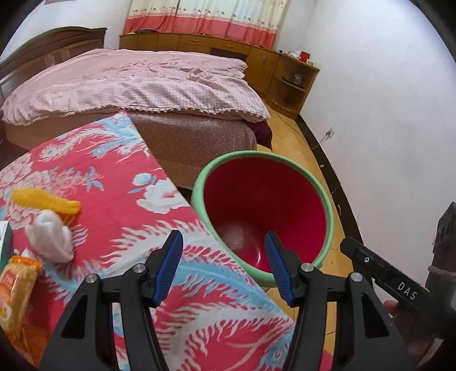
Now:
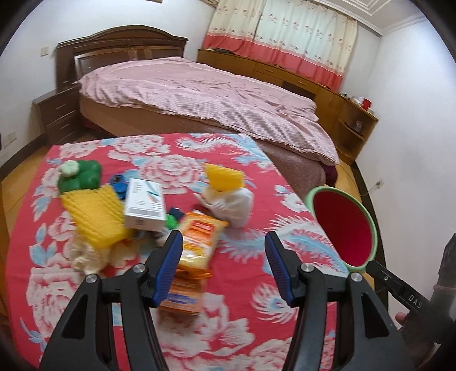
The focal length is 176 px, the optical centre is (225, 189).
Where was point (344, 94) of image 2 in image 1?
[279, 50]
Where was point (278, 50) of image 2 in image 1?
[203, 18]
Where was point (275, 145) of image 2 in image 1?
[183, 113]
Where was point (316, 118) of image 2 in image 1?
[242, 75]
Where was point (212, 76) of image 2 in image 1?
[127, 59]
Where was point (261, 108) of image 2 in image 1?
[170, 76]
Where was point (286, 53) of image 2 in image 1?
[212, 20]
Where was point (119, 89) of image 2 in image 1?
[31, 103]
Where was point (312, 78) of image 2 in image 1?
[242, 40]
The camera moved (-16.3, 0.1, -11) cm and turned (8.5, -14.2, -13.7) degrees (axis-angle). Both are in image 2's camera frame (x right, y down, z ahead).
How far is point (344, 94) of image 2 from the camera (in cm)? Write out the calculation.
Match in image 1: (279, 50)
Lens distortion: too large to triangulate
Estimated depth ≈ 224.6 cm
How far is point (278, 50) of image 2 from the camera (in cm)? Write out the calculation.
Match in image 1: (203, 18)
Lens distortion: too large to triangulate
Estimated depth ≈ 228.6 cm
